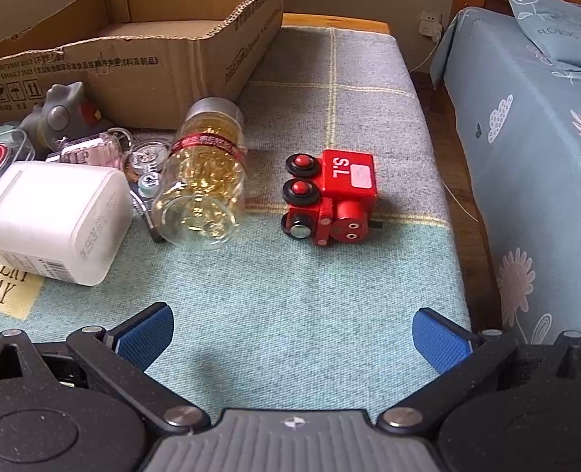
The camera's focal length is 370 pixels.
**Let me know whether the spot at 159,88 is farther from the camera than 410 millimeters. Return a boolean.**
false

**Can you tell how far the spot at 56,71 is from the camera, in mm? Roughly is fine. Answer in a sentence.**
The depth of the spot at 56,71 is 222 millimeters.

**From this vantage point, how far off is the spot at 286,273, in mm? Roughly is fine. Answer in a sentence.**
In this image, the depth of the spot at 286,273 is roughly 188 millimeters.

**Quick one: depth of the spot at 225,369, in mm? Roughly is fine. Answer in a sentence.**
The depth of the spot at 225,369 is 154 millimeters.

